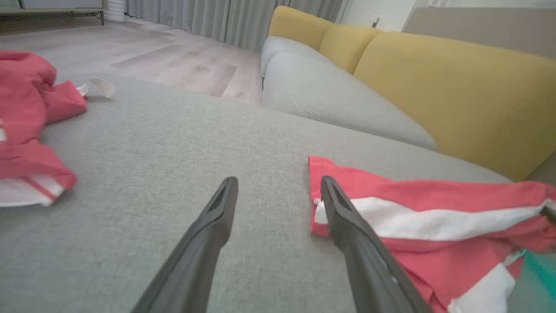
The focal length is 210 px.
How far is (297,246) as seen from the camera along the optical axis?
0.166 m

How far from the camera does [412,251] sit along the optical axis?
0.175 metres

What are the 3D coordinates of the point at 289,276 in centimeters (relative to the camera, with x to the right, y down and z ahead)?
(0.8, 7.7, 14.8)

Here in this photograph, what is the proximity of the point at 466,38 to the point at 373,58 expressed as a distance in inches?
18.51

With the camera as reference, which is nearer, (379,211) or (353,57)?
(379,211)

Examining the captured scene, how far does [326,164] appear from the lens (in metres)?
0.236

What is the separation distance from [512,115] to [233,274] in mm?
852

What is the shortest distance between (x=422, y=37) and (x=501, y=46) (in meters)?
0.328

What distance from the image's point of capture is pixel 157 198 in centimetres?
16.6

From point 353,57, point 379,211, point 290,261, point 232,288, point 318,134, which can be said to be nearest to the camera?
point 232,288

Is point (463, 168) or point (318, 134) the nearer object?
point (318, 134)

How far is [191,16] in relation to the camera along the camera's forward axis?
3040 mm

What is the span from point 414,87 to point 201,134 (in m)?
1.018

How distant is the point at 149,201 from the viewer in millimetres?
161

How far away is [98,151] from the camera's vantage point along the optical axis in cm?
18.8

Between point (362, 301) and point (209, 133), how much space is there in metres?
0.237

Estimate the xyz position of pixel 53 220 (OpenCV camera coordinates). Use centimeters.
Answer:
(-14.7, 3.6, 13.2)

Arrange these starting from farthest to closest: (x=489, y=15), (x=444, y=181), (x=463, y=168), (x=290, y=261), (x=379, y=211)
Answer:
(x=489, y=15) > (x=463, y=168) > (x=444, y=181) > (x=379, y=211) > (x=290, y=261)

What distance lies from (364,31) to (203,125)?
176.0 centimetres

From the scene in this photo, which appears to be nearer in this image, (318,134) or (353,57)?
(318,134)

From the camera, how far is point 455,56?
768 mm

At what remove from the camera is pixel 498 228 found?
18.0cm

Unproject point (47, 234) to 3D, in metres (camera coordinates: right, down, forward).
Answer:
(-0.144, 0.043, 0.125)
